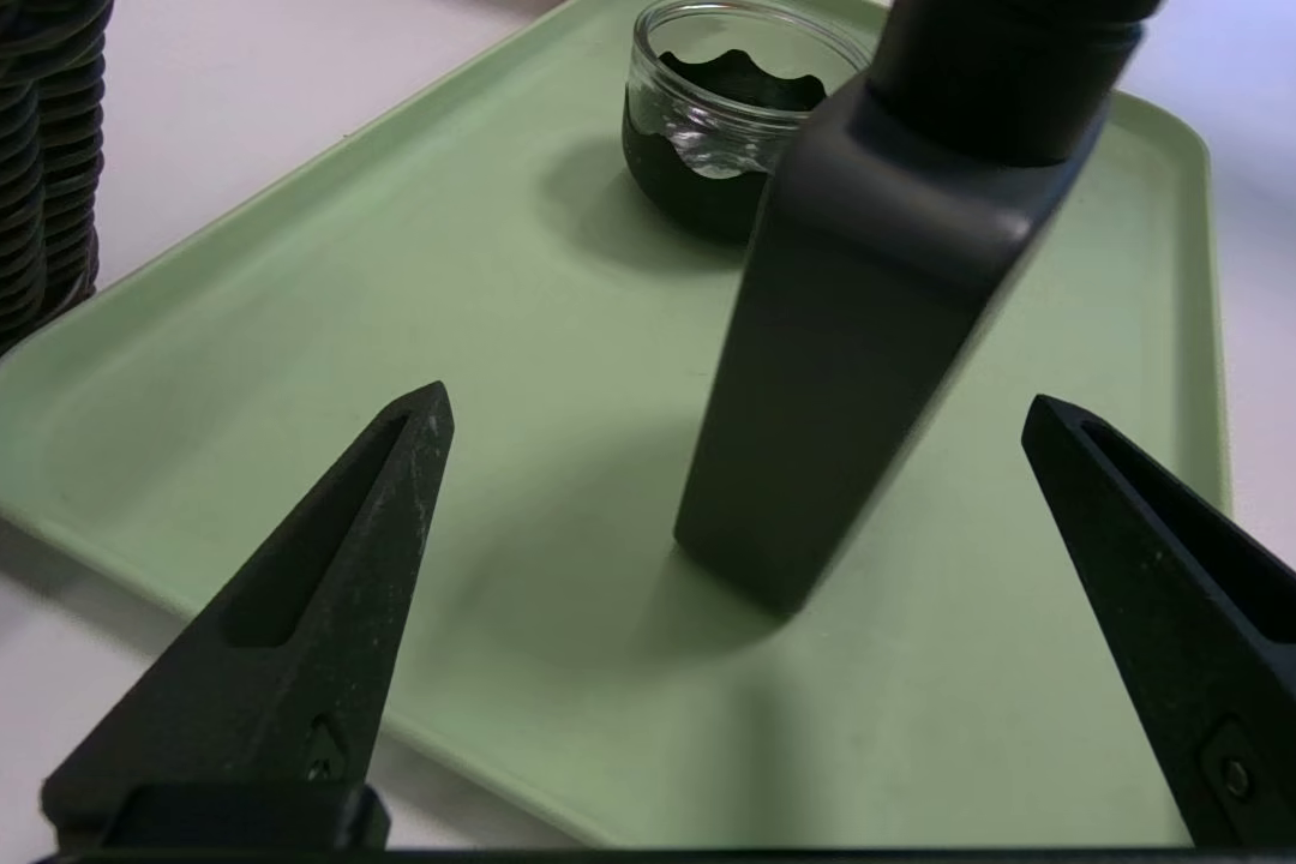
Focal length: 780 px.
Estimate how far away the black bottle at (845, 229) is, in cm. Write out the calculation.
Physical size: about 3.2 cm
Endpoints: (771, 183), (983, 317)
Size in pixels = sqrt((983 - 771)^2 + (317 - 183)^2) = 251 px
Depth = focal length * physical size / size in pixels = 780 * 3.2 / 251 = 9.9 cm
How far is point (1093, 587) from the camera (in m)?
0.102
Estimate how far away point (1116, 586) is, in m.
0.096
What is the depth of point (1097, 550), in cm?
10.1
